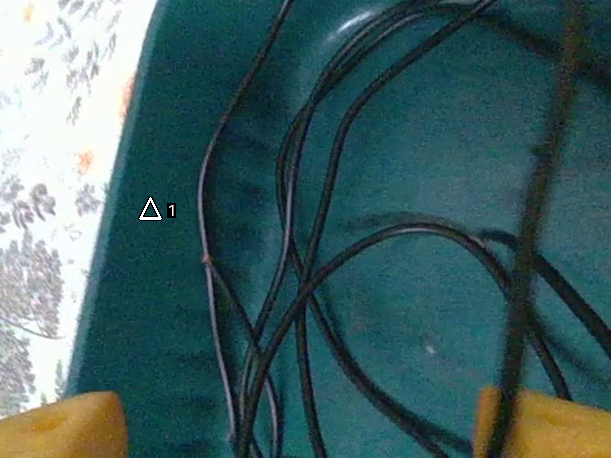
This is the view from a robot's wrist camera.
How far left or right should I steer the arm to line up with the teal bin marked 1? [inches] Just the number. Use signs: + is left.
2

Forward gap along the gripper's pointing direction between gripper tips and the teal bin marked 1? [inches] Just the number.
4

